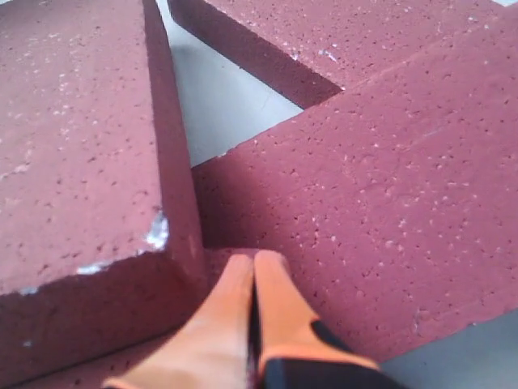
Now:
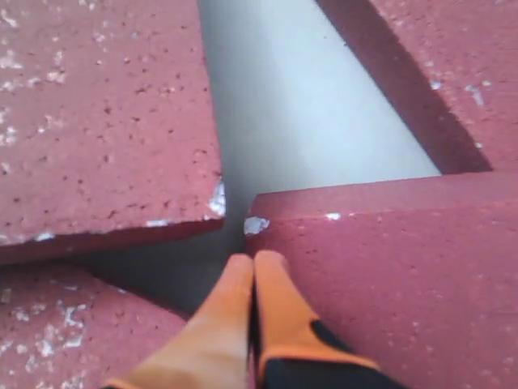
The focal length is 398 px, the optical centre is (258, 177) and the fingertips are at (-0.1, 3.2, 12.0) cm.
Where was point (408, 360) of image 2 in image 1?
[320, 256]
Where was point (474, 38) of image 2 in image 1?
[314, 18]
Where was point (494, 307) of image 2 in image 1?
[368, 180]
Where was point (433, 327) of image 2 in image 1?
[329, 216]
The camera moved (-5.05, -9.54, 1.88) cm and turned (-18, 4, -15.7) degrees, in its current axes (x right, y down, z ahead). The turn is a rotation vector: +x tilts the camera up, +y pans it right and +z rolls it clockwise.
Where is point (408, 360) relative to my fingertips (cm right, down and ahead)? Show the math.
Match in image 1: (320, 256)
Lens distortion: small
With the camera's turn undone = (320, 256) rotated by (18, -4, 15.7) degrees = (285, 141)
Disparity in y = 141 − 360 = -219 px
Pixels from centre = 141 − 177 = -36 px
Depth = (focal length × move down − pixels from centre × move ahead) ÷ disparity = (398 × (-9.54) − (-36) × 1.88) ÷ (-219) = (-3796.92 − (-67.68)) ÷ (-219) = -3729.24 ÷ (-219) = 17.0 cm
Right of the camera ≈ 6.3 cm
Down from the camera ≈ 7.7 cm
Offset = (right, down, depth) − fingertips = (6.3, 7.7, 17.0) − (-0.1, 3.2, 12.0) = (6.4, 4.5, 5.0) cm
Between the fingers? no
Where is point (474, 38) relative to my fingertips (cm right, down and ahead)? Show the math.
Match in image 1: (314, 18)
Lens distortion: small
With the camera's turn undone = (314, 18) rotated by (18, -4, 15.7) degrees = (362, -126)
Disparity in y = -126 − 38 = -164 px
Pixels from centre = -126 − 177 = -303 px
Depth = (focal length × move down − pixels from centre × move ahead) ÷ disparity = (398 × (-9.54) − (-303) × 1.88) ÷ (-164) = (-3796.92 − (-569.64)) ÷ (-164) = -3227.28 ÷ (-164) = 19.7 cm
Right of the camera = (x − centre x) × depth ÷ focal length = (474 − 258) × 19.7 ÷ 398 = 10.7 cm
Down from the camera = (y − centre y) × depth ÷ focal length = (38 − 177) × 19.7 ÷ 398 = -6.9 cm
Offset = (right, down, depth) − fingertips = (10.7, -6.9, 19.7) − (-0.1, 3.2, 12.0) = (10.8, -10.1, 7.7) cm
Between the fingers? no
